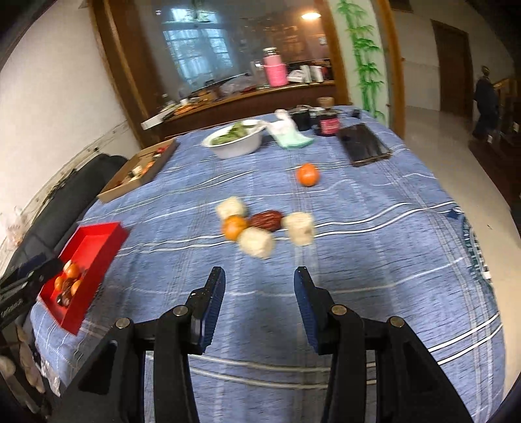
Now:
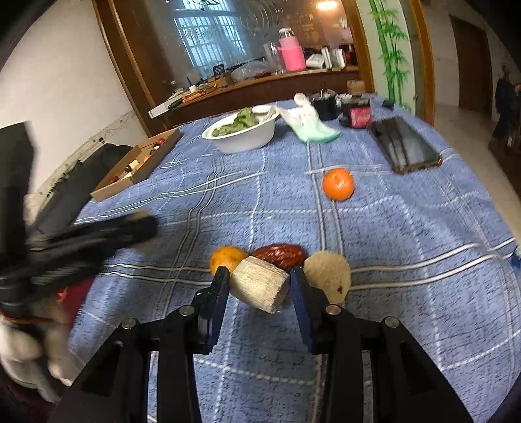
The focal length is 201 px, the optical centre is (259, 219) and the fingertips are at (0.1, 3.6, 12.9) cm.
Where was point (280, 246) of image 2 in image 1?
[267, 212]
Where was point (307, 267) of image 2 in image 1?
[285, 221]
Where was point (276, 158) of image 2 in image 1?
[263, 161]
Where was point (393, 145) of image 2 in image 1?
[354, 146]
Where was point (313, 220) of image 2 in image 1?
[290, 198]
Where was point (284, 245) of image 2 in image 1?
[270, 211]
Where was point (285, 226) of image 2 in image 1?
[270, 203]
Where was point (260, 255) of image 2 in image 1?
[254, 218]
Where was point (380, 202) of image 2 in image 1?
[338, 184]
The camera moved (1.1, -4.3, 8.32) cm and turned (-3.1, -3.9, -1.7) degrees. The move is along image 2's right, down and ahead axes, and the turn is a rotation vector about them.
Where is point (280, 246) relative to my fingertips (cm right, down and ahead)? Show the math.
In image 1: (267, 212)
Lens distortion: small
Without the rotation = (267, 212) rotated by (3.1, 3.9, 1.7) degrees = (281, 201)
Shift in y = 201 - 246 = -45 px
Pixels from centre = 201 - 219 = -18 px
Depth = (focal length · move down - pixels from centre · move ahead) / shift = (201 · (-4.3) - (-18) · 8.32) / (-45) = (-864.3 - (-149.76)) / (-45) = -714.54 / (-45) = 15.9 cm
Right of the camera = (x - centre x) · depth / focal length = (280 - 259) · 15.9 / 201 = 1.7 cm
Down from the camera = (y - centre y) · depth / focal length = (246 - 219) · 15.9 / 201 = 2.1 cm
From the fingertips = (right, down, depth) - fingertips = (1.7, 2.1, 15.9) - (0.1, 3.6, 12.9) = (1.6, -1.5, 3.0) cm
Between the fingers? no
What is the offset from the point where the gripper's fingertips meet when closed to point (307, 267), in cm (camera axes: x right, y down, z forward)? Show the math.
In image 1: (285, 221)
Lens distortion: small
Without the rotation = (285, 221) rotated by (3.1, 3.9, 1.7) degrees = (299, 211)
Shift in y = 211 - 267 = -56 px
Pixels from centre = 211 - 219 = -8 px
Depth = (focal length · move down - pixels from centre · move ahead) / shift = (201 · (-4.3) - (-8) · 8.32) / (-56) = (-864.3 - (-66.56)) / (-56) = -797.74 / (-56) = 14.2 cm
Right of the camera ≈ 3.5 cm
Down from the camera ≈ 3.5 cm
From the fingertips = (right, down, depth) - fingertips = (3.5, 3.5, 14.2) - (0.1, 3.6, 12.9) = (3.4, -0.1, 1.3) cm
Between the fingers? maybe
